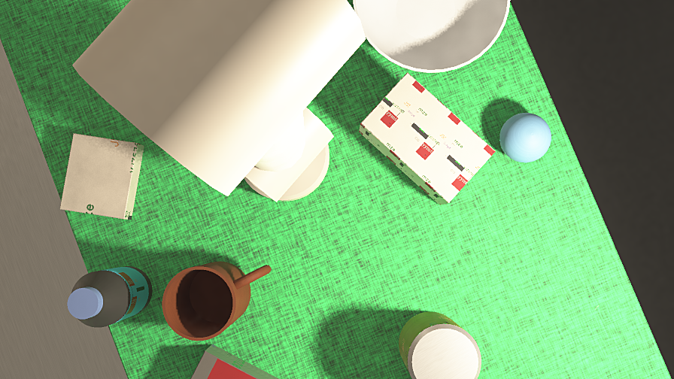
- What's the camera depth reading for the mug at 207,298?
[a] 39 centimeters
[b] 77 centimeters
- b
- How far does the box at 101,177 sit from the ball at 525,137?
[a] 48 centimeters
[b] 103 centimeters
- a
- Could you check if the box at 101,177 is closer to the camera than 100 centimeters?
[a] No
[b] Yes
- b
